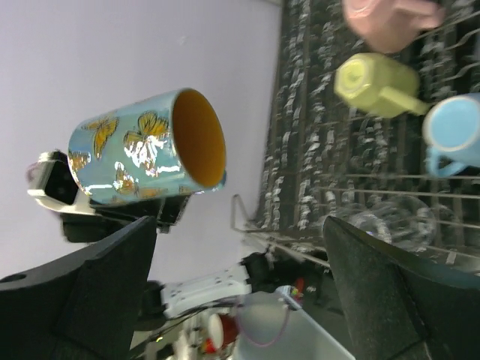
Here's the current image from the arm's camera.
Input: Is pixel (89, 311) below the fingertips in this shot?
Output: yes
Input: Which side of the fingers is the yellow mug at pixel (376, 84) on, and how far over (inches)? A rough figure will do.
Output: right by 7 inches
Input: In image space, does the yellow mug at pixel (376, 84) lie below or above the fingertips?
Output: above
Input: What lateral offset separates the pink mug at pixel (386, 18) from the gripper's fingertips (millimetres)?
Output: right by 204 millimetres
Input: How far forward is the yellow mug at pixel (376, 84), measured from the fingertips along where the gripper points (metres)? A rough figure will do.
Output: 0.28 metres
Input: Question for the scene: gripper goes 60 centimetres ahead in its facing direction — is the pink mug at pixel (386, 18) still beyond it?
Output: no
